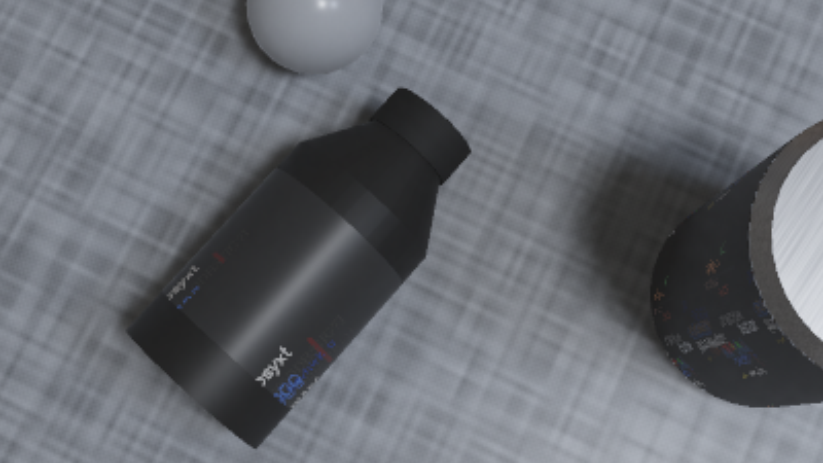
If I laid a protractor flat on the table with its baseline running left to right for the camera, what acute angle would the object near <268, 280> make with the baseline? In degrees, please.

49 deg.

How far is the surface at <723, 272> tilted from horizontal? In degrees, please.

90 deg.

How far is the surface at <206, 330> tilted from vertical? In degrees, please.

80 deg.

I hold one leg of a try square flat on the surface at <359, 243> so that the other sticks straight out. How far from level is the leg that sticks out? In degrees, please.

65 deg.

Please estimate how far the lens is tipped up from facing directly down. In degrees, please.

9 deg.

